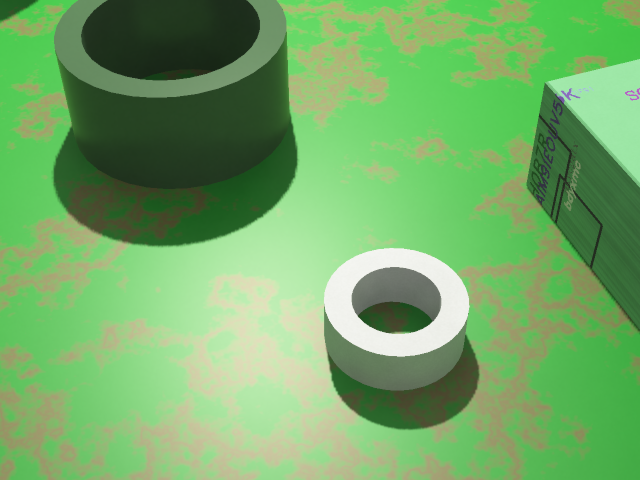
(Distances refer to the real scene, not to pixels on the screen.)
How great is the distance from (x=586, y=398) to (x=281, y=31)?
196 millimetres

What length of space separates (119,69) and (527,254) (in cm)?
20.9

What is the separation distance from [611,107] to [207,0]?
0.627ft

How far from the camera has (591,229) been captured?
0.387 metres

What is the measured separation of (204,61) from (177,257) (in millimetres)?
127

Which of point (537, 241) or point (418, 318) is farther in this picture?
point (537, 241)

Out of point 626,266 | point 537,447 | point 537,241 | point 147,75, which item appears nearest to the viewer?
point 537,447

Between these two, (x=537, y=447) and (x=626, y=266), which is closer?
(x=537, y=447)

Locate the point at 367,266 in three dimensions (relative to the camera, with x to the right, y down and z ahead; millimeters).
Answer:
(17, 10, 371)

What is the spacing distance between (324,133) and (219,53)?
69 millimetres

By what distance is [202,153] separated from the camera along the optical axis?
42.0 centimetres

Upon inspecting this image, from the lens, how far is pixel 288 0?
0.537 m

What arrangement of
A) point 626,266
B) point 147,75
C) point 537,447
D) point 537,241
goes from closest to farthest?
point 537,447 → point 626,266 → point 537,241 → point 147,75

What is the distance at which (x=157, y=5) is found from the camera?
46.6cm

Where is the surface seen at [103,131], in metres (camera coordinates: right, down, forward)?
(-0.089, -0.045, 0.419)

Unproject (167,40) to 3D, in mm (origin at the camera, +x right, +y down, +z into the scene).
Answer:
(-72, -94, 480)

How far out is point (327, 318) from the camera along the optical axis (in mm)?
355

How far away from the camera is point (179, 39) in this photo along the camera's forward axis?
48.1cm

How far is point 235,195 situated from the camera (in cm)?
42.8

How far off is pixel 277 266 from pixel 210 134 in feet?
0.206

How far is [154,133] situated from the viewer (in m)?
0.410

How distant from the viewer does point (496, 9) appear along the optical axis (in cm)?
52.9

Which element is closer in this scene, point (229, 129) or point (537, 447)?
point (537, 447)
